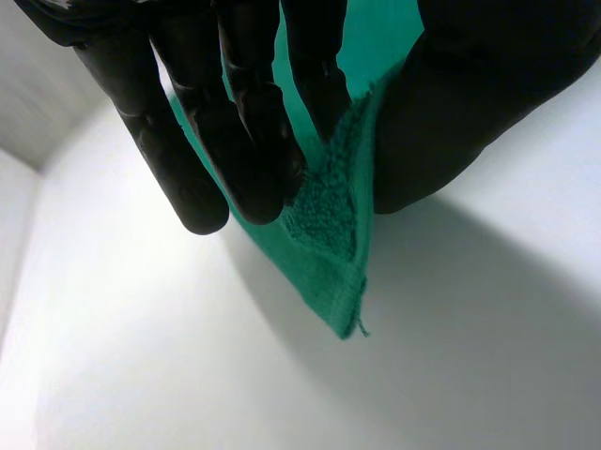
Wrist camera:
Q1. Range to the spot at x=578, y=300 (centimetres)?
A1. Roughly 12 centimetres from the viewpoint.

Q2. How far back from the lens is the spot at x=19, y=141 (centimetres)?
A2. It's roughly 60 centimetres from the lens.

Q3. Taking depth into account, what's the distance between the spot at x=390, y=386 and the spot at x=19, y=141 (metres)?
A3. They're about 0.70 metres apart.

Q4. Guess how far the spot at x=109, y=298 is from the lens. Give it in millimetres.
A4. It's about 265 millimetres away.

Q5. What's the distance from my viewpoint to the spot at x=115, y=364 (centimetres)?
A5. Depth: 23 centimetres.

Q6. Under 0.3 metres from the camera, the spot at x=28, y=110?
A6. no

